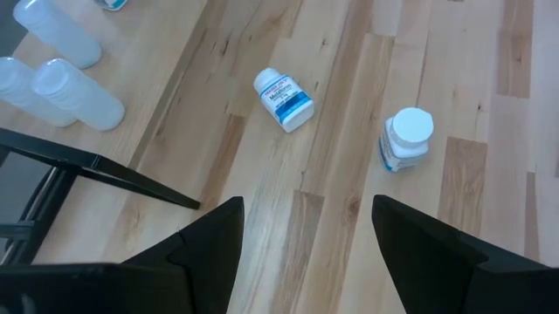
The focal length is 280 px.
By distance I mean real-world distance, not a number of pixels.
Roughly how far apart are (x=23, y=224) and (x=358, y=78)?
1.661ft

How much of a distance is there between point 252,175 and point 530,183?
33.3cm

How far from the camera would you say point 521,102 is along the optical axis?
1.179 feet

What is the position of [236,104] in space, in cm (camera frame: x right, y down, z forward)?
(-6.8, -8.2, 41.9)

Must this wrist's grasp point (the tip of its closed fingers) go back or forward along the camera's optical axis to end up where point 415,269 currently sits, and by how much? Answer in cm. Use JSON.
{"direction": "back", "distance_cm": 3.2}

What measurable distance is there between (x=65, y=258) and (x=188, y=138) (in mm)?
230

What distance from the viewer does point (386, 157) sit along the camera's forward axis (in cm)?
33.6

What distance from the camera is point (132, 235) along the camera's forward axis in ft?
1.232

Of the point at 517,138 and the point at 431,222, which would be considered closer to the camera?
the point at 431,222

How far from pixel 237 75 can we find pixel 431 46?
0.288 metres

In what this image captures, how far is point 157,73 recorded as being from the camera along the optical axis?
10.59 inches

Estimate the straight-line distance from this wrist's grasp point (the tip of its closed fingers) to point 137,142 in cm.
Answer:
19.6

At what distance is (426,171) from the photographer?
348 millimetres

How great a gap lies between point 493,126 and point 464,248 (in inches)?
14.62

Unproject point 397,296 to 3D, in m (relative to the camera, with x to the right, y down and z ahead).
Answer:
(0.127, 0.150, 0.309)

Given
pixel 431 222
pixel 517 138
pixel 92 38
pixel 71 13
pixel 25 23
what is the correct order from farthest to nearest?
pixel 517 138, pixel 71 13, pixel 92 38, pixel 25 23, pixel 431 222

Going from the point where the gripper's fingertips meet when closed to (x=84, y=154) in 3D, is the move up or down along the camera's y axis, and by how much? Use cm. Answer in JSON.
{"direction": "up", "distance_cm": 2.3}

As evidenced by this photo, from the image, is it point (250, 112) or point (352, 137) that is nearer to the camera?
point (352, 137)

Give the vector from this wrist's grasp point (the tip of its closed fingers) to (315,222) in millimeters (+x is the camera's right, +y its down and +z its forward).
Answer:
(31, 58, 237)

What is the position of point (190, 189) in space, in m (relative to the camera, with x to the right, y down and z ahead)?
(-0.124, 0.041, 0.385)

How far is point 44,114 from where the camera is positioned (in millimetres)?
234

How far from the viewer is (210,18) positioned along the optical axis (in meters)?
0.483

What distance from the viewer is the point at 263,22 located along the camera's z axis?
465 millimetres

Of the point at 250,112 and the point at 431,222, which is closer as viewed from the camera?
the point at 431,222

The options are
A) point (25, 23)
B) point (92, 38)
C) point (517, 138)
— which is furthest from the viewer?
point (517, 138)

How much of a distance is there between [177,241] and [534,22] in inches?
21.42

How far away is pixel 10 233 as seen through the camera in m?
0.377
